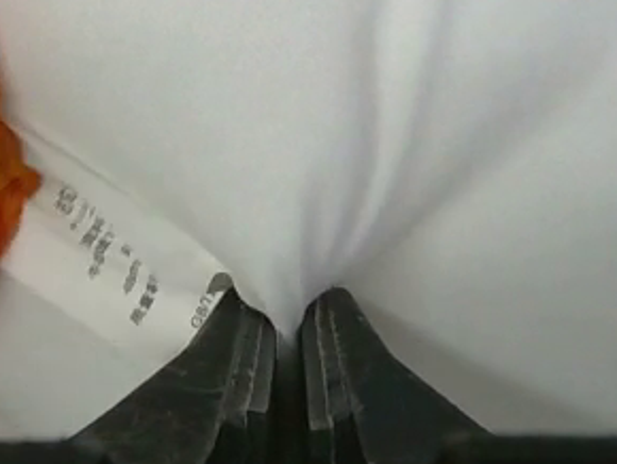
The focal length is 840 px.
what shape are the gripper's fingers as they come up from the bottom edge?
they're wedge-like, getting narrower toward their tips.

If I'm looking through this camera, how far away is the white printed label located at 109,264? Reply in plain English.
The z-distance from the camera to the white printed label located at 109,264 is 18.4cm.

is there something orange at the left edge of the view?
yes, there is

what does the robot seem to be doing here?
gripping and handling white fabric

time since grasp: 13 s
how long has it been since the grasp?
it's been 13 seconds since the grasp.

